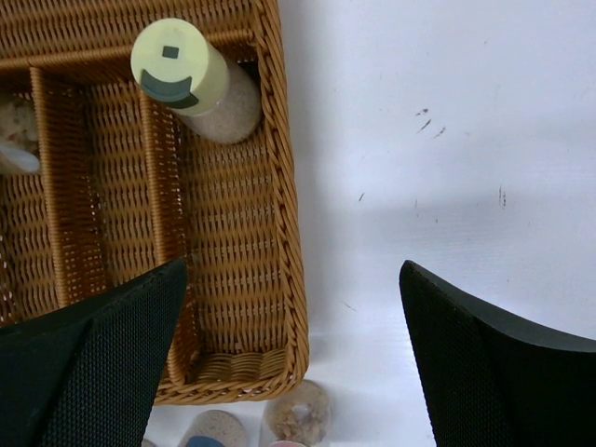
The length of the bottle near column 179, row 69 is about 4 inches.
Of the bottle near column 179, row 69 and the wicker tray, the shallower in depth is the bottle.
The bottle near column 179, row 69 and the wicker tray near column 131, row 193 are 6 inches apart.
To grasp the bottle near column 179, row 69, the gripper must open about 2 inches.
